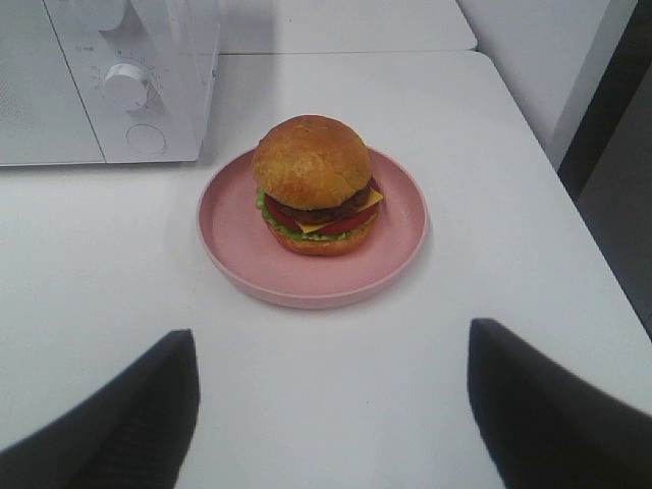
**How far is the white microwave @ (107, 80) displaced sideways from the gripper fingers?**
Probably 6.9 inches to the left.

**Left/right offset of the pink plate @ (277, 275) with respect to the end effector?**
About 1.4 inches to the left.

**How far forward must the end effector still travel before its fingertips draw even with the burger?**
Close to 11.4 inches.

